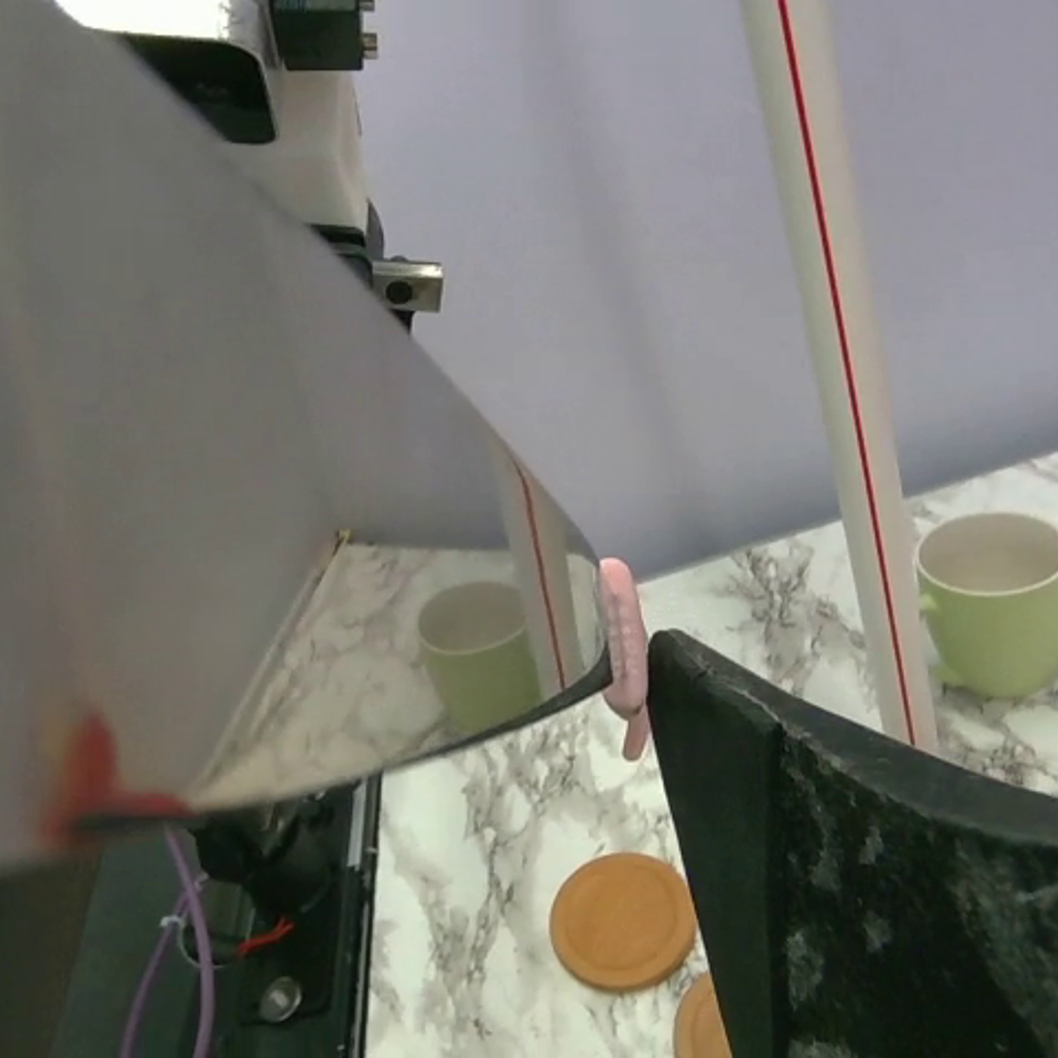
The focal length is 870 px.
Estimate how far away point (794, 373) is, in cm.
72.5
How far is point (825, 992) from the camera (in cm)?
8.5
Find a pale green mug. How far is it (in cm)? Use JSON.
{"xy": [962, 556], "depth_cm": 55.3}
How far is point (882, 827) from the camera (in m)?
0.074
